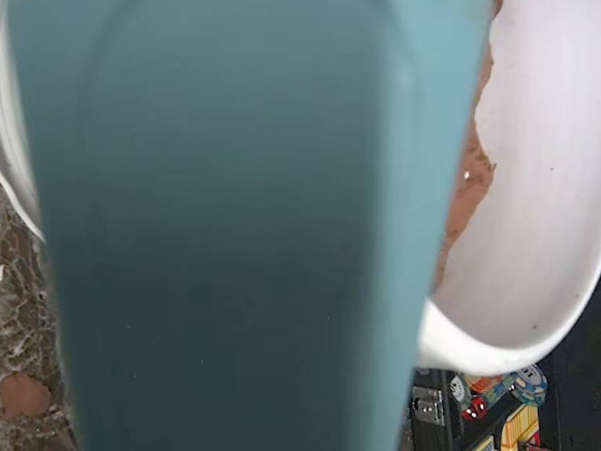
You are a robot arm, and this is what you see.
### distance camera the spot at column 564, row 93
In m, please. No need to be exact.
Maybe 0.26 meters.

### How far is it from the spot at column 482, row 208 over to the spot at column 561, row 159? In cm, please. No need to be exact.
My estimate is 3 centimeters.

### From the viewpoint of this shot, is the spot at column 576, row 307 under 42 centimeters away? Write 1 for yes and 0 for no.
1

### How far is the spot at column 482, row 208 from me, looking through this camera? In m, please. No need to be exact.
Somewhere near 0.25 meters.

